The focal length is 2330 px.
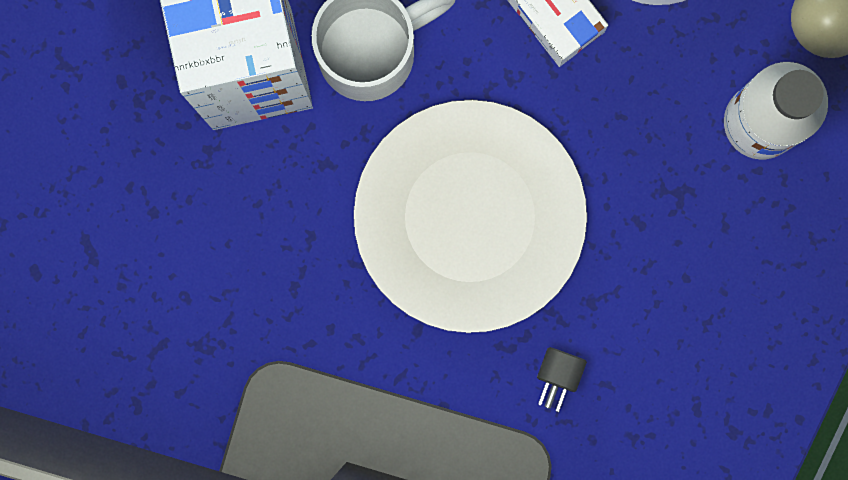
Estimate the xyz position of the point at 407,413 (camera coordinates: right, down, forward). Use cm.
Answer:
(-1.1, 12.0, 160.4)

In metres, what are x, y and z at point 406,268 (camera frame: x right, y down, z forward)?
(-0.012, 0.020, 1.610)

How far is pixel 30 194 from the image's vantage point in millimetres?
1623

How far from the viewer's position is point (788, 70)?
1.49 m

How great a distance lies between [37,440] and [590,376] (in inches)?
17.14

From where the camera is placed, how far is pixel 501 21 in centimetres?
163.0

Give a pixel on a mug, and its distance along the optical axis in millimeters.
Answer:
(369, 43), 1625 millimeters

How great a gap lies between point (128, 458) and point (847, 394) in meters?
1.06

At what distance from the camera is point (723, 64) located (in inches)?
64.08

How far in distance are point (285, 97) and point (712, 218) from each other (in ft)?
1.03

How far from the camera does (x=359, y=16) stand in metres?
1.63

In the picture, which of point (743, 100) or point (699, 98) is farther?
point (699, 98)

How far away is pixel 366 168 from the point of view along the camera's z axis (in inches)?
63.34

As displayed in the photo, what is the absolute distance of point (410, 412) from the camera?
1.60 meters

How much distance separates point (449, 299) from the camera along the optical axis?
1608 mm

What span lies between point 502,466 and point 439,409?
0.191 feet

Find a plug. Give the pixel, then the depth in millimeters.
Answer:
[560, 374], 1586 millimeters
